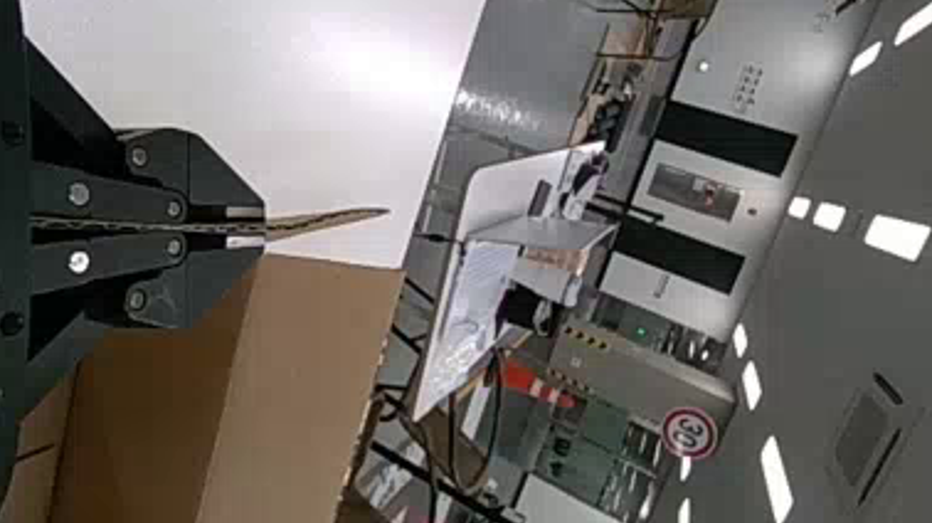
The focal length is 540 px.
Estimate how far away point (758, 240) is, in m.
9.08
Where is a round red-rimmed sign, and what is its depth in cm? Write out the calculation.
Pixel: (691, 430)
Opposite edges: (662, 432), (716, 432)
Span in pixels = 716 - 662 = 54 px
True span: about 43.4 cm
Depth = focal length * true span / span in pixels = 540 * 43.4 / 54 = 434.0 cm
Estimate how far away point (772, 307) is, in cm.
741.2
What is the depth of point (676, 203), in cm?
955.2
